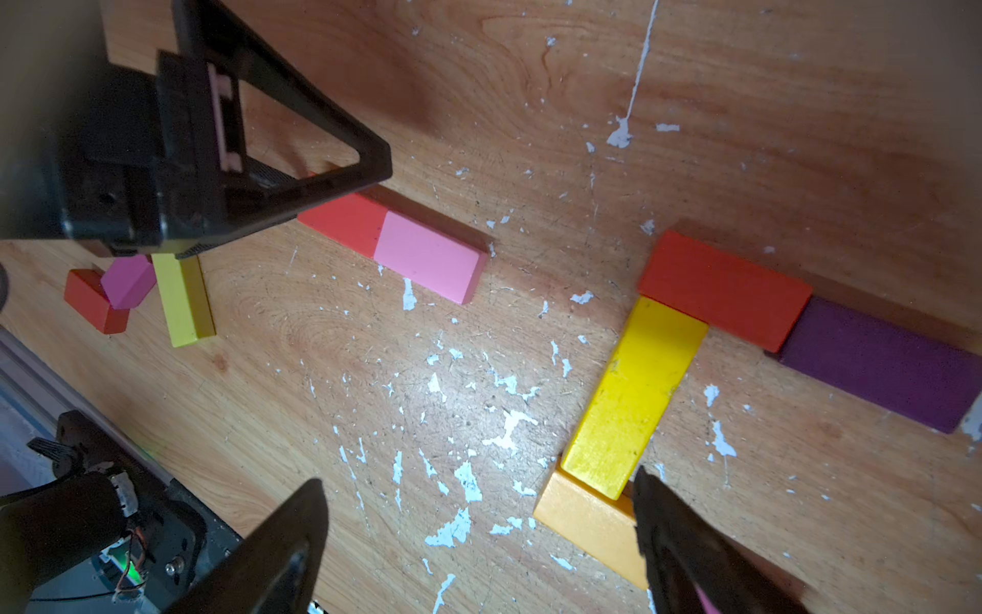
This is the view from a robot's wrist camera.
Turn this picture upside down. Is the yellow bar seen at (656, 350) then on the left or right of the purple block seen at (885, 378)?
A: left
B: right
Answer: B
For a vector drawn from the purple block seen at (885, 378) to the yellow bar in image coordinates, does its horizontal component point right or left?
A: left
B: right
Answer: A
